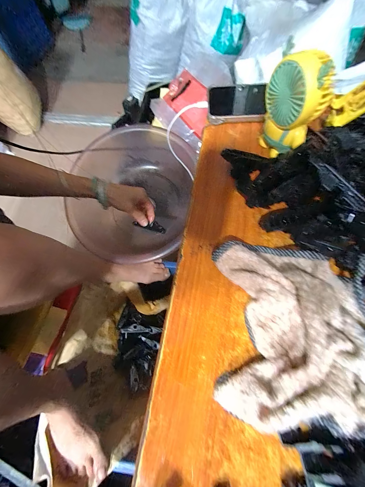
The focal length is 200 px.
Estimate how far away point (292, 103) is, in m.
0.219
